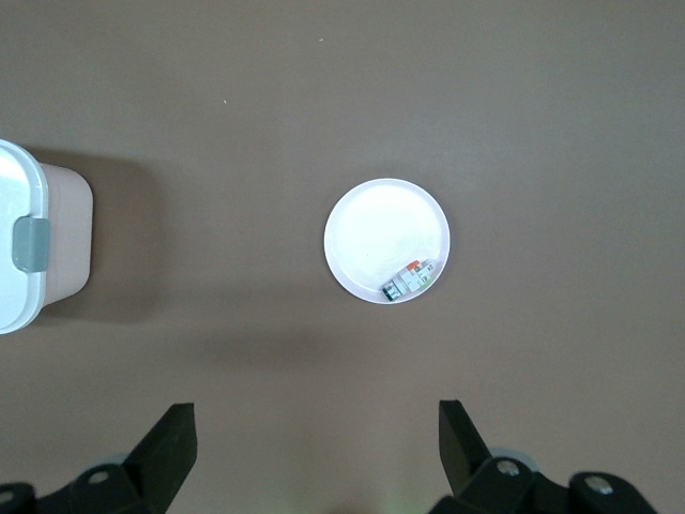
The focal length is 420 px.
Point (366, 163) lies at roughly 620 millimetres from the camera.
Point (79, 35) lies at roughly 617 millimetres from the camera.
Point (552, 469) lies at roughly 658 millimetres from the camera.
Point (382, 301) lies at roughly 623 millimetres from the camera.
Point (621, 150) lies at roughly 602 millimetres from the camera.
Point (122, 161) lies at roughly 634 millimetres from the camera.
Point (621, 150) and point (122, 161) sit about 749 millimetres from each other.
